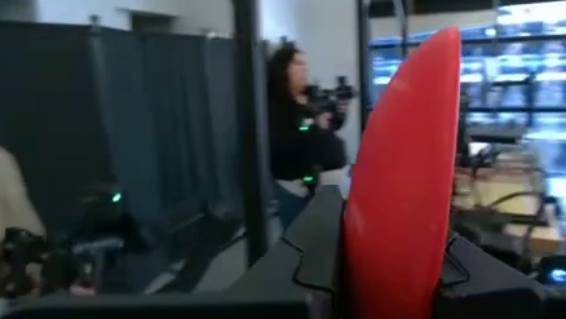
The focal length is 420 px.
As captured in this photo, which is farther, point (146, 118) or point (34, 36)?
point (146, 118)

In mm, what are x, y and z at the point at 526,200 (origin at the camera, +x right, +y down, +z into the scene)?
(1084, 186, 1783)

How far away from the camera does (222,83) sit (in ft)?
11.144

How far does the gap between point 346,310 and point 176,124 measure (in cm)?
300.9

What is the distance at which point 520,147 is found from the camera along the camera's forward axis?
2.653m

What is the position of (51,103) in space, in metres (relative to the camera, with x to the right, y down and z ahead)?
(-1.166, -0.285, 2.222)

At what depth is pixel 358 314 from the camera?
0.244ft

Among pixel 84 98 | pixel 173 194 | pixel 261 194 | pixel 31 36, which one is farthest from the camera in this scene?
pixel 173 194

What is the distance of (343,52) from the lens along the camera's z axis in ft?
13.522

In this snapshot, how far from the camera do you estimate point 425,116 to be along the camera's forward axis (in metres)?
0.072

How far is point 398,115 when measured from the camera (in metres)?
0.075

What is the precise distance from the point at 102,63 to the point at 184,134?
0.764 meters

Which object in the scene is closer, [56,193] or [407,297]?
[407,297]

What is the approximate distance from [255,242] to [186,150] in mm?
2451

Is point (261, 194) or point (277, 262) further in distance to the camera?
point (261, 194)

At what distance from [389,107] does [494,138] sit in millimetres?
2969

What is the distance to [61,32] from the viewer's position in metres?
2.249

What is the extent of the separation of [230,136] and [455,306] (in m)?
3.469

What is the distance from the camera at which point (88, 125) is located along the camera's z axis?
94.31 inches

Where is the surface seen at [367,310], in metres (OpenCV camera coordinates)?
(0.015, 0.026, 0.072)

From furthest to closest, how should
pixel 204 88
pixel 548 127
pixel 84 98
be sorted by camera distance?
pixel 548 127 > pixel 204 88 > pixel 84 98

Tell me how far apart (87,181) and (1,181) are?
1.769m

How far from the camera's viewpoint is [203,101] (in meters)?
3.209
